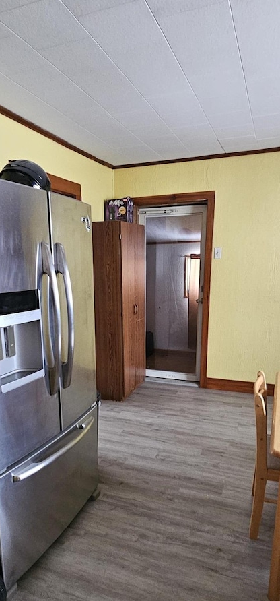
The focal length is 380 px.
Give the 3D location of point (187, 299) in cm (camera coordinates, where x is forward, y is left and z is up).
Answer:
(512, -62, -2)

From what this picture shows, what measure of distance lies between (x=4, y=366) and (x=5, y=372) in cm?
3

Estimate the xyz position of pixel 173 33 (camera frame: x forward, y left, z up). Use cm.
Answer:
(218, -16, 132)

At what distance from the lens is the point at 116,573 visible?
1.71 metres

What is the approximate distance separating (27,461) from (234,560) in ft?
3.89

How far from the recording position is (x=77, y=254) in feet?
6.81

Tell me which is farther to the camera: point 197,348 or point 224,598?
point 197,348

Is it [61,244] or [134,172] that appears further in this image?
[134,172]

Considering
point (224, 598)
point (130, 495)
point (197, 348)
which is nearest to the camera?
point (224, 598)

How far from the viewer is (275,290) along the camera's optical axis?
173 inches

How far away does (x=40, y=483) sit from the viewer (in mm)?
1691

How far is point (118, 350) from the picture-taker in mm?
4106

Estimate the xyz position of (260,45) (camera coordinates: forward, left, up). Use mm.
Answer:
(2325, -640, 1333)

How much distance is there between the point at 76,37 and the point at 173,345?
3.92 metres

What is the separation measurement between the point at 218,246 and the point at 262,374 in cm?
256

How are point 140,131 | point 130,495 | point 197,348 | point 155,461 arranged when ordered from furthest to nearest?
point 197,348, point 140,131, point 155,461, point 130,495

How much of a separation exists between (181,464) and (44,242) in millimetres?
1955

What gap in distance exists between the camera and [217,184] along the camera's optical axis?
457cm

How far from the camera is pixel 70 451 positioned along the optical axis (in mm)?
1959

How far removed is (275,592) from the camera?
154 centimetres

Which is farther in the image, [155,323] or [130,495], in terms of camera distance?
[155,323]

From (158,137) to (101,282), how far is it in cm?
145

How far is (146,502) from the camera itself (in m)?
2.29
